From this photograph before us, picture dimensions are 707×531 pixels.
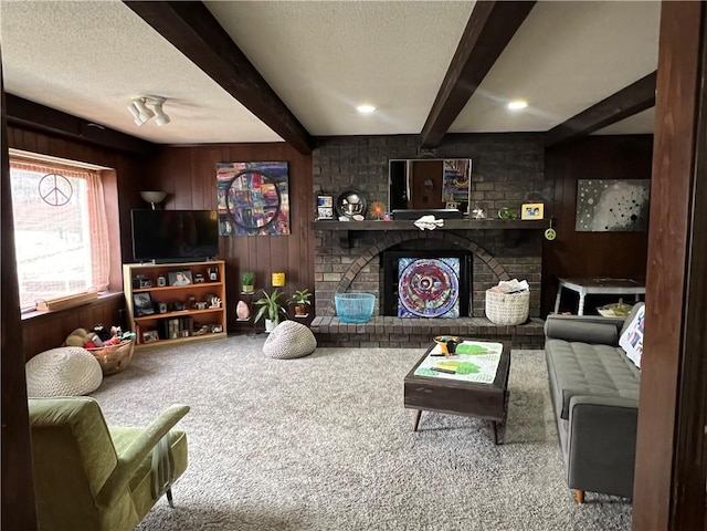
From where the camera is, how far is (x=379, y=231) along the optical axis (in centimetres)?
477

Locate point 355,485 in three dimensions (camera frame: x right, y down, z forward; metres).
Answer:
(0.01, 1.13, 2.19)

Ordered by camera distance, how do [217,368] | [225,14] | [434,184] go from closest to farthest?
[225,14] → [217,368] → [434,184]

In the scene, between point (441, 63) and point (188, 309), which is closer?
point (441, 63)

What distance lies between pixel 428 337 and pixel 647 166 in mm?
3011

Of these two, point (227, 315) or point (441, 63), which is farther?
point (227, 315)

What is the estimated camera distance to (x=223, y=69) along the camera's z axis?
6.90 ft

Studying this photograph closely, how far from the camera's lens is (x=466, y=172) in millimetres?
4609

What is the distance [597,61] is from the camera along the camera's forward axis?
7.94 ft

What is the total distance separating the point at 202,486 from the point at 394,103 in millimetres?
2850

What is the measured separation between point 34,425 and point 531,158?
15.3ft

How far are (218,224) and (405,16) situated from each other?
3.56 meters

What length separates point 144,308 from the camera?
4566mm

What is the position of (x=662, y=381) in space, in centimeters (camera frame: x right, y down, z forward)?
(75, 28, 104)

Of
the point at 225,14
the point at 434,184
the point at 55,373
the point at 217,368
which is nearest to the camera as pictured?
the point at 225,14

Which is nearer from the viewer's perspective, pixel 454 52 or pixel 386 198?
pixel 454 52

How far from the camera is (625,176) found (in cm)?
463

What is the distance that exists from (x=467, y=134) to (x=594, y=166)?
1.47m

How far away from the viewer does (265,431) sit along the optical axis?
8.95 ft

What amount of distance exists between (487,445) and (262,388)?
1772 mm

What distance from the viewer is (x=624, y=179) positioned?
4633 mm

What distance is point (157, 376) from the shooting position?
3717 millimetres

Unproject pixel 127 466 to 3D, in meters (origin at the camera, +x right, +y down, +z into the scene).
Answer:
(-0.82, 0.72, 1.53)
